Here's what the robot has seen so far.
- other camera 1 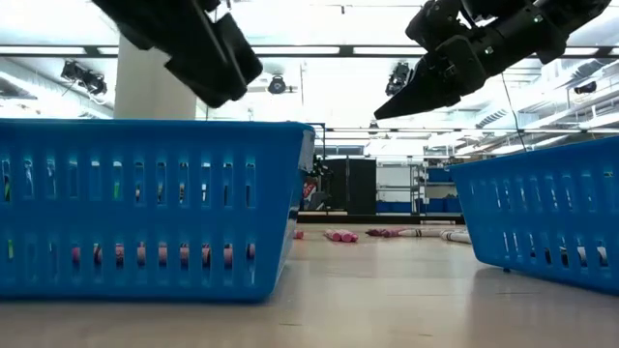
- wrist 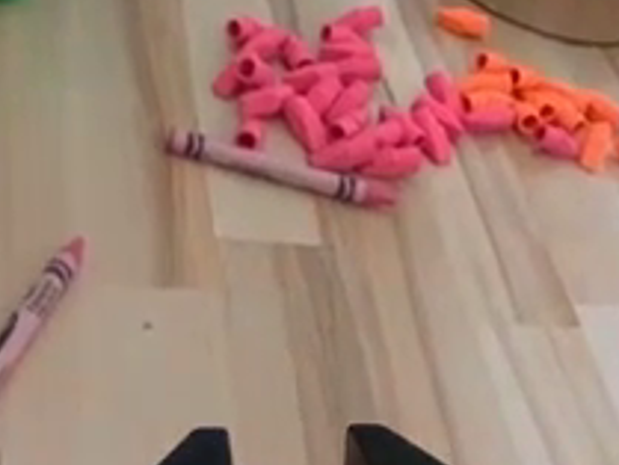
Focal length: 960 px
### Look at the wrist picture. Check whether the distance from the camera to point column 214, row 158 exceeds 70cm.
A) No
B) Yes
A) No

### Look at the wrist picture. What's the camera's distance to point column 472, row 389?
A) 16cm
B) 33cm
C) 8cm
B) 33cm

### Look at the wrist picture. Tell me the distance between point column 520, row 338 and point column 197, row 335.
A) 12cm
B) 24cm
A) 12cm

